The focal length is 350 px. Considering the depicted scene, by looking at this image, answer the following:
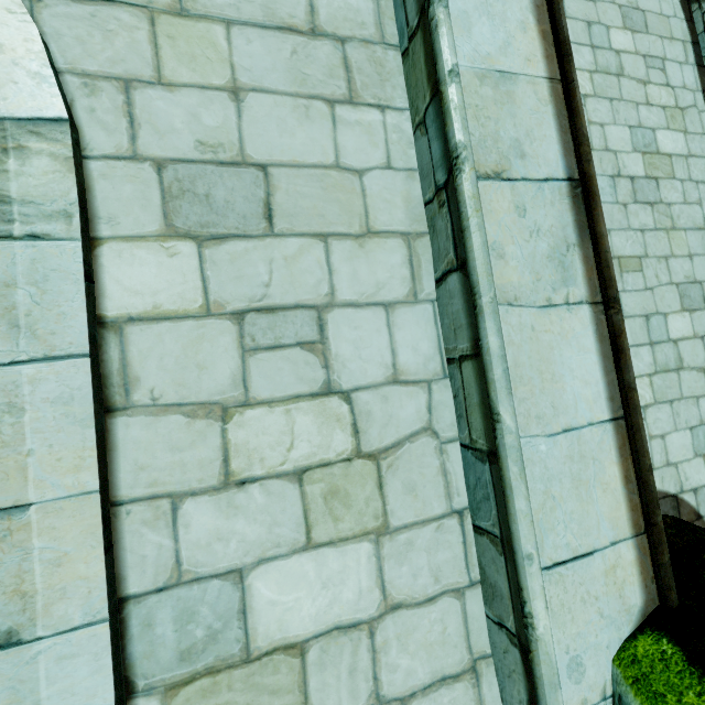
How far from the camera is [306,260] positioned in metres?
1.57

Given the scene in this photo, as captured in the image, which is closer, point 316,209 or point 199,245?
point 199,245

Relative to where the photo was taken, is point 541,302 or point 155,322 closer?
point 155,322

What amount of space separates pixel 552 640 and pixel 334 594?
2.70 feet

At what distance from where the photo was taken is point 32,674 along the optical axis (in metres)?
1.10

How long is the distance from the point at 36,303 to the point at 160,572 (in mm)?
1048

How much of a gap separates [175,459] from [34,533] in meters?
0.44

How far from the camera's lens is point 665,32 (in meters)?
4.68

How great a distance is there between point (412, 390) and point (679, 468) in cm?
418

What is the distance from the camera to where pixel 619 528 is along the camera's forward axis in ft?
4.80

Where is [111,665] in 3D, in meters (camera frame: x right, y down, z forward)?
(-0.79, 1.03, 1.16)

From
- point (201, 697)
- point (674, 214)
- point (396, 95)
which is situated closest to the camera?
point (201, 697)

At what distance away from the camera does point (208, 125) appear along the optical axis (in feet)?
4.99

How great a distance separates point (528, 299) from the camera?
1465mm

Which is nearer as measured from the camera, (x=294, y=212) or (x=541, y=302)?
(x=541, y=302)

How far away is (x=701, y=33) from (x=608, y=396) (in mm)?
6442

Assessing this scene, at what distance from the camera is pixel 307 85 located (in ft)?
5.45

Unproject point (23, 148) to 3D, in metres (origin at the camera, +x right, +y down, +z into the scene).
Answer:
(-1.17, -0.73, 1.25)

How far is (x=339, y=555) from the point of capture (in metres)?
1.46

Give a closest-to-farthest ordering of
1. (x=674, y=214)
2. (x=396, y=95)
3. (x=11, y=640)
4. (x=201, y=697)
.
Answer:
(x=11, y=640) → (x=201, y=697) → (x=396, y=95) → (x=674, y=214)

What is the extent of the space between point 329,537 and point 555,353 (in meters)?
1.21

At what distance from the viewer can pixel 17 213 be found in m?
1.22

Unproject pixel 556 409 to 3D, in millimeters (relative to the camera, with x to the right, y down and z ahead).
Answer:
(836, 232, 1442)
